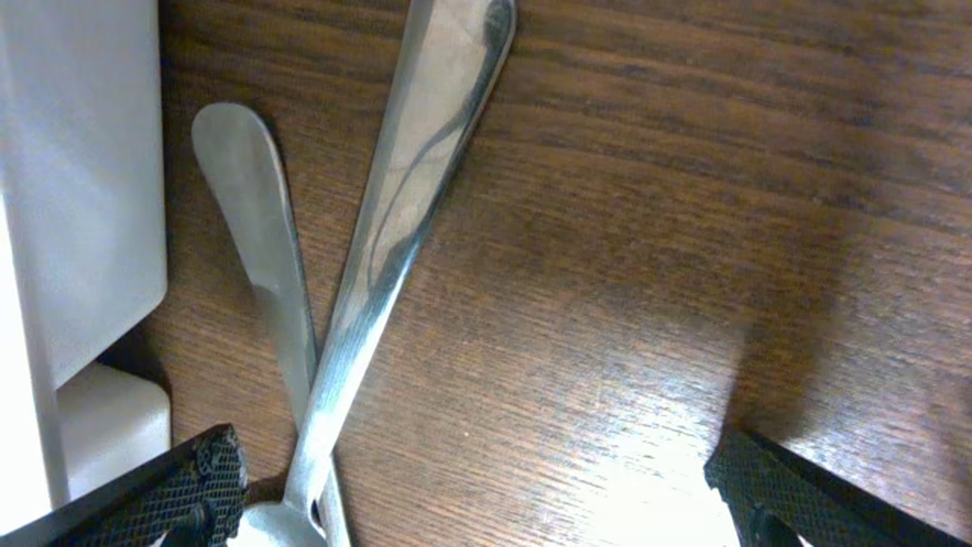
> aligned with the thin metal utensil @ (234, 146) within 4.5 cm?
A) Yes
B) No
B
> how far do the fingers have to go forward to get to the thin metal utensil @ (234, 146)
A) 2.9 cm
B) 5.2 cm
A
